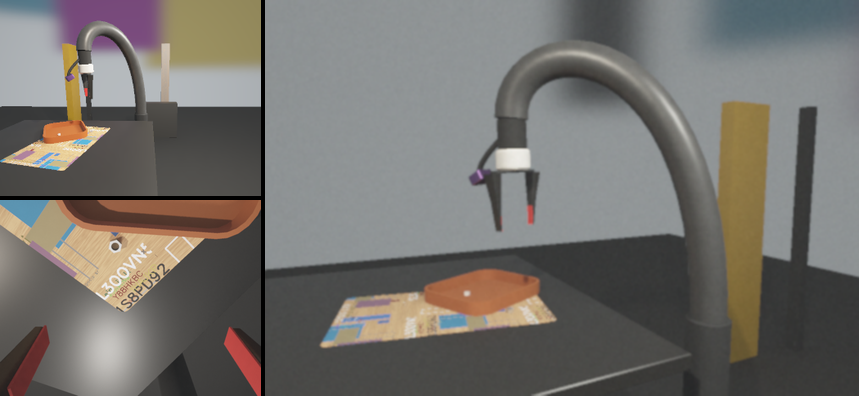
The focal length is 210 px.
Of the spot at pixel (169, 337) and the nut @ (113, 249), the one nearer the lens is the nut @ (113, 249).
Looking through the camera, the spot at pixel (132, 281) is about 0.314 metres away.
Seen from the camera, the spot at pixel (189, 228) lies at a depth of 0.266 metres.
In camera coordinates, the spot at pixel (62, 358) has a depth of 0.389 metres.
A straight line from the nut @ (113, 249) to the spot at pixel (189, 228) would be 0.104 metres long.
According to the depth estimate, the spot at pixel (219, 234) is 0.253 metres from the camera.
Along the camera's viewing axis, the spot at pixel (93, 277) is 0.308 metres out.
